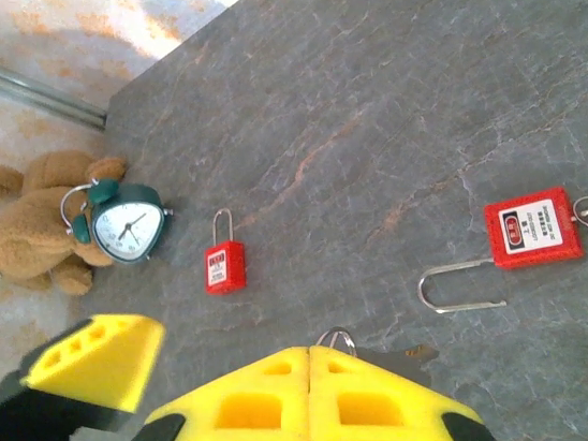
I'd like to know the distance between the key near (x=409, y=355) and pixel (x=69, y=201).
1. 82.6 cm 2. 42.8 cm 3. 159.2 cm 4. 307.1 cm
2.
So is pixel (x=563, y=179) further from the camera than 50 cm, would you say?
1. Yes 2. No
2.
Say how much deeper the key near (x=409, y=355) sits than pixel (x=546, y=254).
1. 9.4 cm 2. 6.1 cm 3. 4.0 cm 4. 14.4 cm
2.
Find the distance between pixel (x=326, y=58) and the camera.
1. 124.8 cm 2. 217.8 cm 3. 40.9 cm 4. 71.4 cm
3.
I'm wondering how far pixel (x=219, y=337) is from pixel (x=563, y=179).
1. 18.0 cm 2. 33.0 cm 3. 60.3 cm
2.
